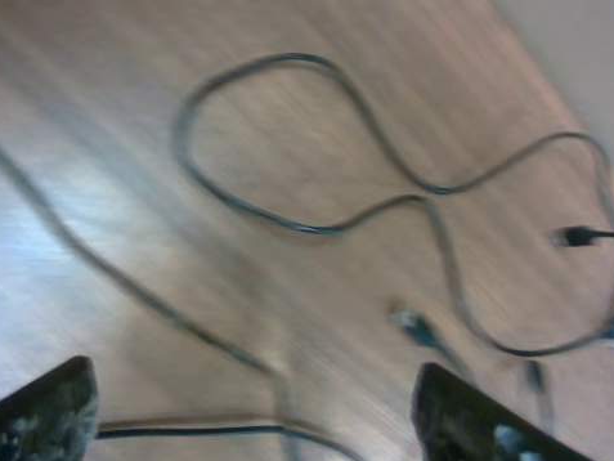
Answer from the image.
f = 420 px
### In 3D, how far are the fingertips from the small plug near (570, 237), in cm?
Something like 32.6 centimeters.

